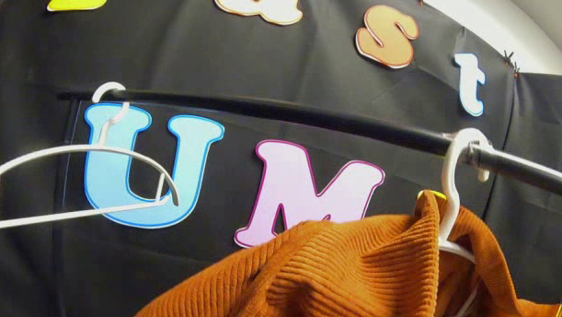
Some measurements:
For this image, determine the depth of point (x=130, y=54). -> 60.7 centimeters or so.
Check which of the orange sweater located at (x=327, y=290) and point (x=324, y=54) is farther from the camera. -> Point (x=324, y=54).
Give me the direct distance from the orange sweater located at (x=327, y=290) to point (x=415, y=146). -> Straight line: 14.3 centimeters.
